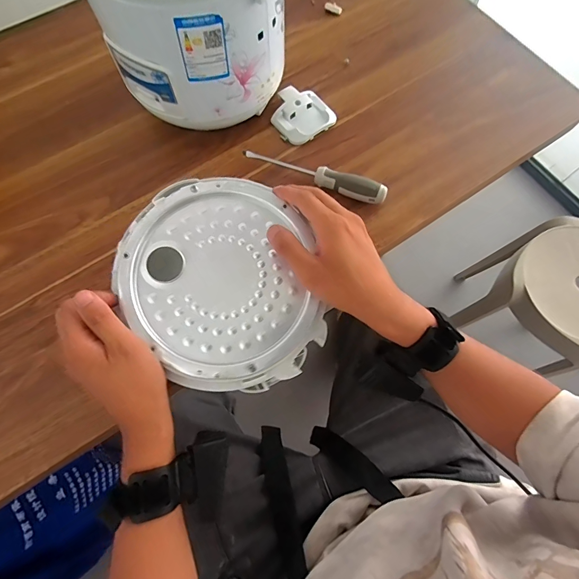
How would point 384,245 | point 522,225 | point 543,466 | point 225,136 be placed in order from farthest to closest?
point 522,225
point 225,136
point 384,245
point 543,466

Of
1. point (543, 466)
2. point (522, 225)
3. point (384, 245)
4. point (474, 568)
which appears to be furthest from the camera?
point (522, 225)

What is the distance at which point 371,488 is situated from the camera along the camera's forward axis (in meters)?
0.440

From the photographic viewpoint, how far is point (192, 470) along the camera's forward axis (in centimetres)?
31.0

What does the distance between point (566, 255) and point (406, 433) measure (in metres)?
0.532

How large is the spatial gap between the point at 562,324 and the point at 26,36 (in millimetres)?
1021

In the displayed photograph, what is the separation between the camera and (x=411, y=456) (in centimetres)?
47.0

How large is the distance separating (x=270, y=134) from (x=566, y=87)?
0.425 meters

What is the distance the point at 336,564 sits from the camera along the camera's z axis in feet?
1.084

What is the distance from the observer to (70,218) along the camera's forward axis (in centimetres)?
43.9

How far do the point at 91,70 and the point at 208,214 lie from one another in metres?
0.355

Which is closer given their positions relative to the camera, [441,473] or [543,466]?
[543,466]

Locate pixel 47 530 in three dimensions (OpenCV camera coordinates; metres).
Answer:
(-0.487, 0.486, 0.722)

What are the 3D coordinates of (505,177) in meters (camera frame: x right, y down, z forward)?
(0.776, -0.403, 1.287)

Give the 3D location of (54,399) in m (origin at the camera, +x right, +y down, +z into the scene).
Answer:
(-0.241, 0.113, 0.368)

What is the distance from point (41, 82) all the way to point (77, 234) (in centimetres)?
25.9

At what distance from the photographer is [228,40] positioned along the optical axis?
357 millimetres

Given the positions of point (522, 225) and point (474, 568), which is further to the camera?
point (522, 225)

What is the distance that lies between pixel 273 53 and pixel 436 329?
36.1 centimetres

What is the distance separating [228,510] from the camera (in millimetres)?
487

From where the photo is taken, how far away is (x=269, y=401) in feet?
3.798

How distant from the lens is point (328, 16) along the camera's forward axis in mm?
560

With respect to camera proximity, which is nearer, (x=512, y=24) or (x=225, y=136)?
(x=225, y=136)
